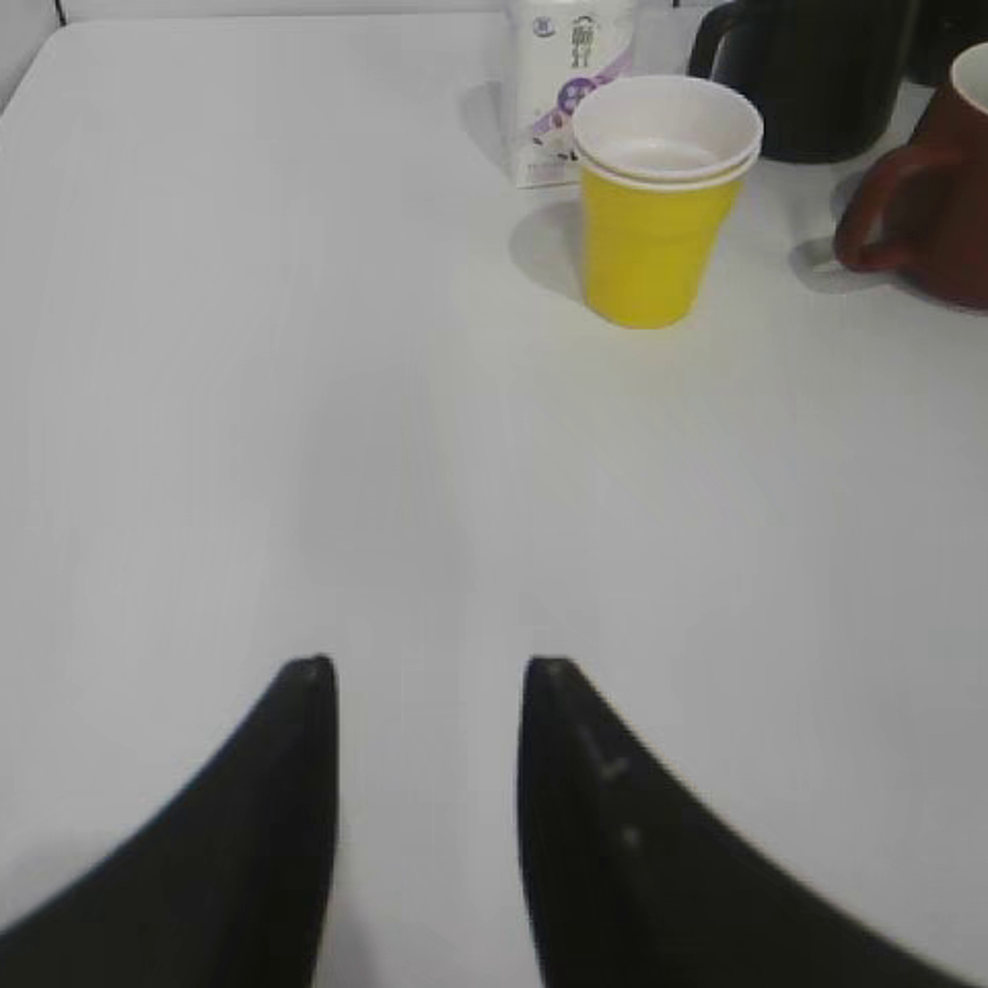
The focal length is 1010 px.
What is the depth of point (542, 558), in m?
0.354
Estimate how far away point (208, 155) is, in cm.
54.5
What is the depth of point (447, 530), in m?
0.364
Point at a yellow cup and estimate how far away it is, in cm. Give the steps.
Position in the image: (669, 145)
Opposite edges: (667, 77), (667, 324)
Apparent size = 324 - 77 = 247 px
Actual size ≈ 10.1 cm
Depth = focal length · actual size / apparent size = 1010 · 10.1 / 247 = 41.3 cm
